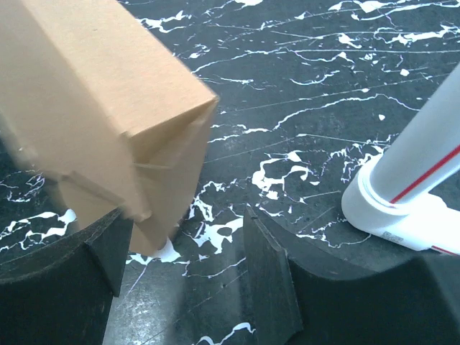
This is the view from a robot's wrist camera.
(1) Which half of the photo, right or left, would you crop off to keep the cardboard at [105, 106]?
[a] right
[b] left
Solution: [a]
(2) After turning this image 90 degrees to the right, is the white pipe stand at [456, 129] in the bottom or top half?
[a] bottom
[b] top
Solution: [a]
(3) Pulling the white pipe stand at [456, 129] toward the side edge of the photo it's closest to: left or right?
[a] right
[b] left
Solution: [a]
